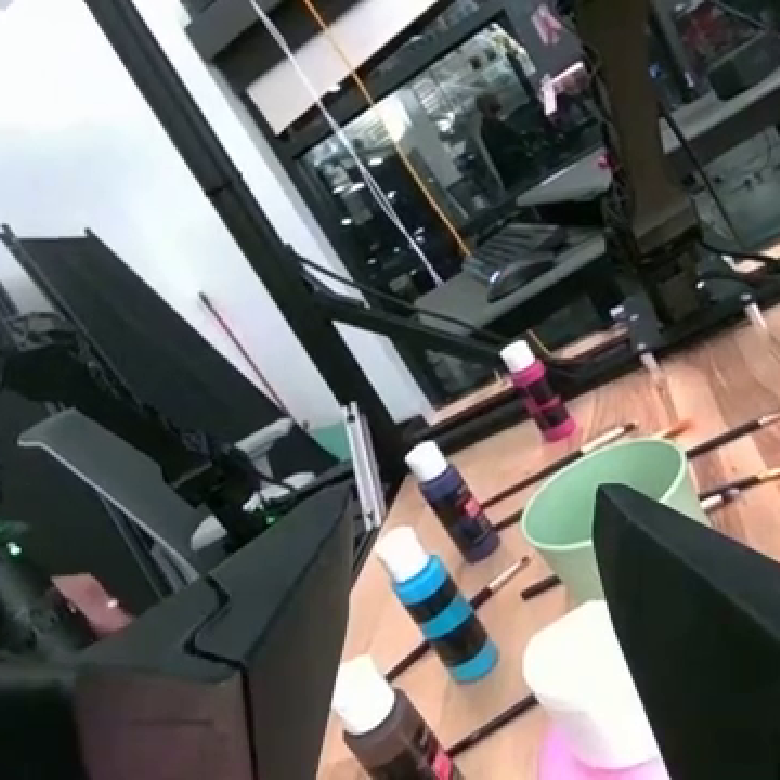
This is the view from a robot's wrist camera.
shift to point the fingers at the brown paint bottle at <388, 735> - Left 25 mm, then down 191 mm
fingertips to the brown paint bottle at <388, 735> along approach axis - 137 mm
